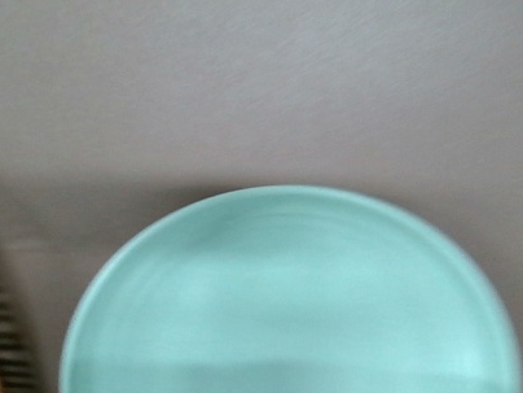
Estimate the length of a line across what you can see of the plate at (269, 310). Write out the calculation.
Physical size ≈ 19.2 cm
Opposite edges: (69, 327), (519, 367)
Size in pixels = √((519 − 69)² + (367 − 327)²) = 452 px
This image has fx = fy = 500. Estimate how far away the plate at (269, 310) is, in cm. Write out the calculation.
Depth = focal length × physical size / size in pixels = 500 × 19.2 / 452 = 21.2 cm
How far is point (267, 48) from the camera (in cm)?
20.2
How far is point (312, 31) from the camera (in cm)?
20.0
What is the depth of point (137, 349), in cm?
23.4
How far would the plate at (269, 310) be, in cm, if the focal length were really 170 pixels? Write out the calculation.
Depth = focal length × physical size / size in pixels = 170 × 19.2 / 452 = 7.2 cm
